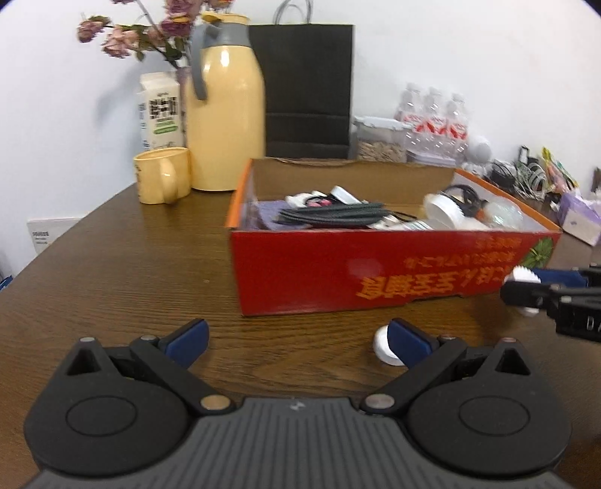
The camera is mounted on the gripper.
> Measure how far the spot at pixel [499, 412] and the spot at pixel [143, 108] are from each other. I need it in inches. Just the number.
24.7
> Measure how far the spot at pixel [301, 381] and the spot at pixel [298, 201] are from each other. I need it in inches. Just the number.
7.9
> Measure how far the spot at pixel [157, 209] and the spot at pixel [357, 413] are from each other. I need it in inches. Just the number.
16.5
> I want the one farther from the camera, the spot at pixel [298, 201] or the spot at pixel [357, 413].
spot at pixel [298, 201]
